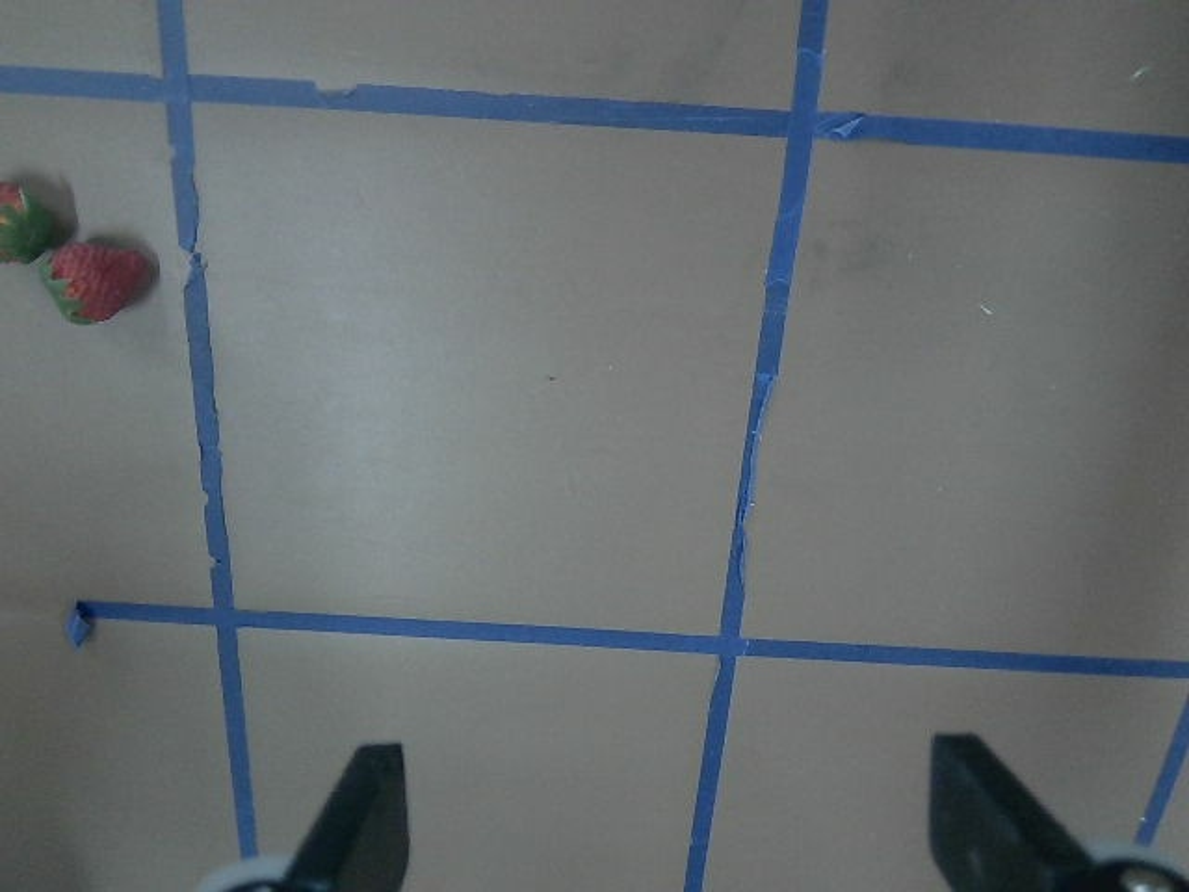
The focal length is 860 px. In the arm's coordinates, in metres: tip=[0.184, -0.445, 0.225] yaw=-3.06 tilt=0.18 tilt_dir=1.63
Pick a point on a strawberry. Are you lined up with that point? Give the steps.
Strawberry: at (93, 279)
Going straight down, the gripper lands at: (630, 431)
Gap right in the image ≈ -0.212 m
Gap up in the image ≈ 0.073 m
Image right, in the arm's axes = (cos(yaw), sin(yaw)) = (cos(-3.06), sin(-3.06)) = (-0.997, -0.082)
Image up, in the arm's axes = (-sin(yaw), cos(yaw)) = (0.082, -0.997)
Move = gap right × image right + gap up × image up = -0.212 × (-0.997, -0.082) + 0.073 × (0.082, -0.997) = (0.217, -0.055) m
Goal = tip + move = (0.184, -0.445) + (0.217, -0.055) = (0.401, -0.500) m
Length of the move = √(0.217² + (-0.055)²) = 0.224 m
Lined up (within 0.02 m)? 0.224 ≥ 0.02, so no
